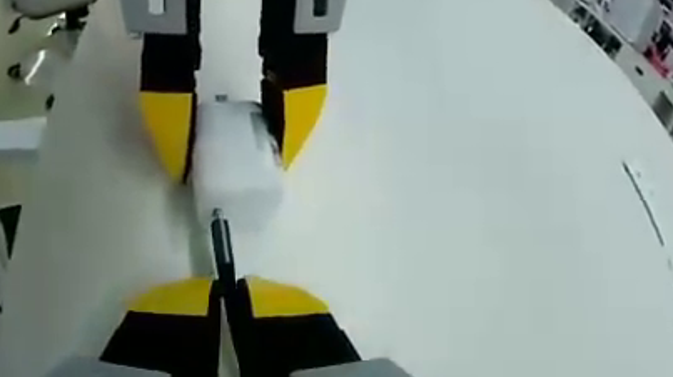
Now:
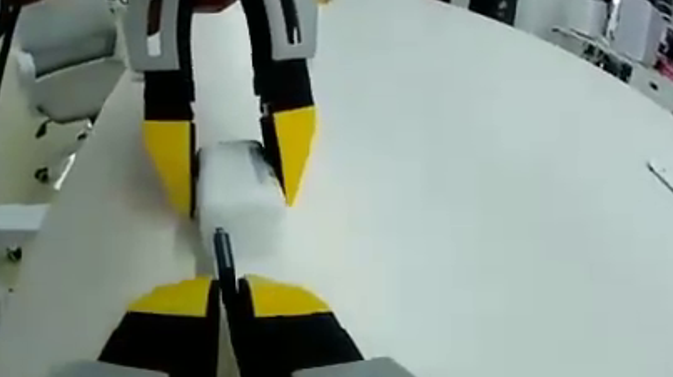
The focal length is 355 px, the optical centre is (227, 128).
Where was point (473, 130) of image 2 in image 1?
[470, 96]
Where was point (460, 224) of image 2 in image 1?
[449, 208]
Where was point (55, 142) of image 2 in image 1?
[29, 37]
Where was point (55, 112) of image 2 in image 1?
[30, 8]
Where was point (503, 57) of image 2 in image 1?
[502, 8]
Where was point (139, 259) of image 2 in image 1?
[135, 234]
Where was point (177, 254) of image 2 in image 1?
[175, 228]
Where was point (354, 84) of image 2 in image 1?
[355, 19]
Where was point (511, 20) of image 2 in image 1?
out of view
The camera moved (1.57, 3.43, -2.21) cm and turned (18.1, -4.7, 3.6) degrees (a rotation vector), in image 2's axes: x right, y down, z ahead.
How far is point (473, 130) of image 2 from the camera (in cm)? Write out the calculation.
Match in image 1: (470, 96)
Lens distortion: too large to triangulate
Depth by eye ~ 26.0 cm
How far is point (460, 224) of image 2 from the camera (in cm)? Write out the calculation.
Match in image 1: (449, 208)
Lens distortion: too large to triangulate
Depth by eye ~ 16.3 cm
